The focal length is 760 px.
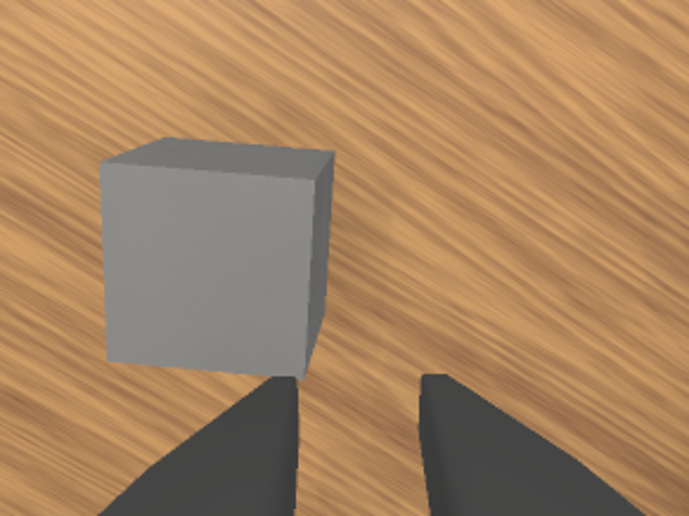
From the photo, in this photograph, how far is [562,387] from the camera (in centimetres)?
18.8

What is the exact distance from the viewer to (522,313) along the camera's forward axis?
7.24 inches

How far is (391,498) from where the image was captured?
0.20 meters

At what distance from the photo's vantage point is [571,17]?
0.544 feet

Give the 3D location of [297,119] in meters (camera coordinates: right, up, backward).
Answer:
(-0.011, 0.031, -0.176)

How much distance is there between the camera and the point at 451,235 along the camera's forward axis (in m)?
0.18

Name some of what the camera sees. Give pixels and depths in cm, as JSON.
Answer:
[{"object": "cube", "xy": [216, 254], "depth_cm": 14.4}]

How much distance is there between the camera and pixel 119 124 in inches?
7.07

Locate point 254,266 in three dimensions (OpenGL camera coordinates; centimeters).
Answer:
(-1.7, -0.2, -14.4)

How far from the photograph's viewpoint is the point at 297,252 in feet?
0.47

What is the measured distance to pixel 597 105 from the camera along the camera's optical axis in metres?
0.17
